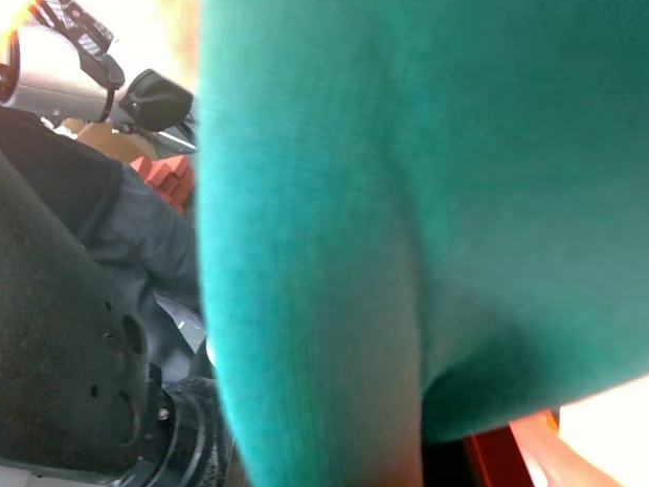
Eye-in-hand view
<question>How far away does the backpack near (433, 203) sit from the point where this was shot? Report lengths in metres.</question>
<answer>0.055 m.</answer>
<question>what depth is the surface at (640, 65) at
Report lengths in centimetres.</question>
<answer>5.0 cm.</answer>
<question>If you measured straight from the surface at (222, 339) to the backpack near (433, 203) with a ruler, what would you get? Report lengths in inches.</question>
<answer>1.3 in.</answer>
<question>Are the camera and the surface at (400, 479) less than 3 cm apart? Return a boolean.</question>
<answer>False</answer>
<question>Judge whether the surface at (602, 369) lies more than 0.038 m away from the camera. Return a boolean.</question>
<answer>True</answer>
